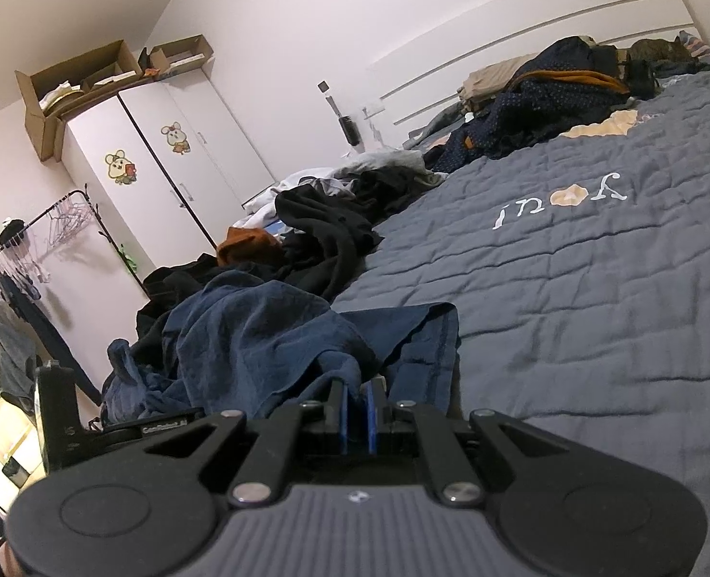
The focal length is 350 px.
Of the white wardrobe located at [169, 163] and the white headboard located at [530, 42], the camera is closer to the white headboard.
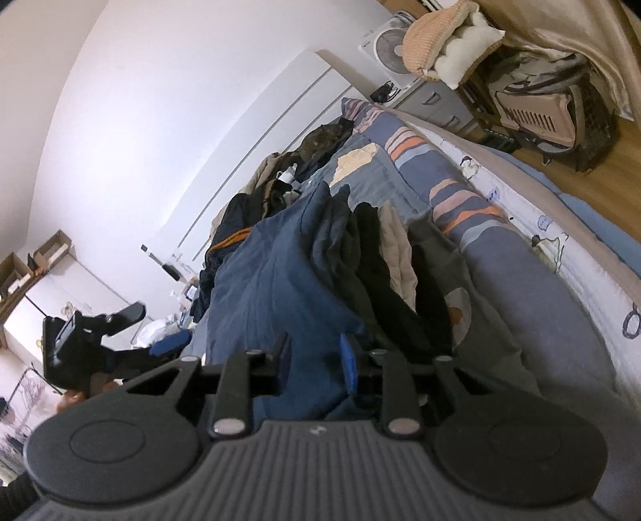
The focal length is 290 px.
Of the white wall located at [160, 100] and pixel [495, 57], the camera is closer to pixel [495, 57].
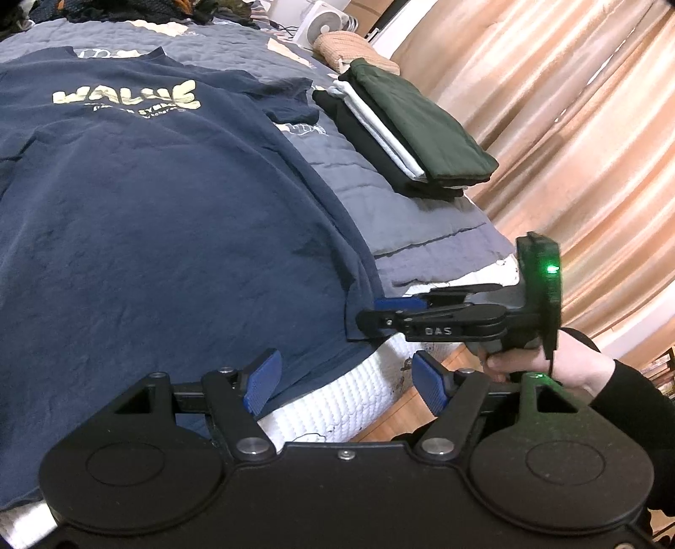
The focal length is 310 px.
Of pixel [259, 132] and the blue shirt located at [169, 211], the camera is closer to the blue shirt located at [169, 211].
